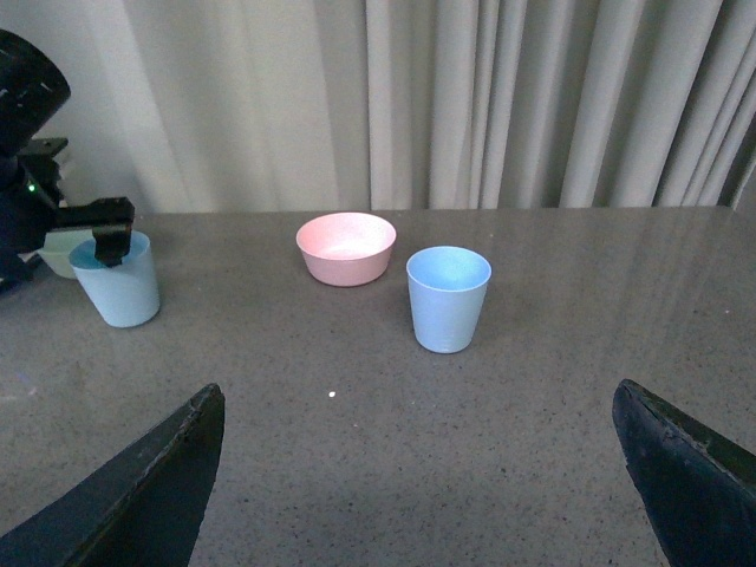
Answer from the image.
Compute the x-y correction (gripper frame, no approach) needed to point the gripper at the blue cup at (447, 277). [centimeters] right: 6.0 cm; down: 15.7 cm
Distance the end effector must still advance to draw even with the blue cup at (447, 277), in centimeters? 34.0 cm
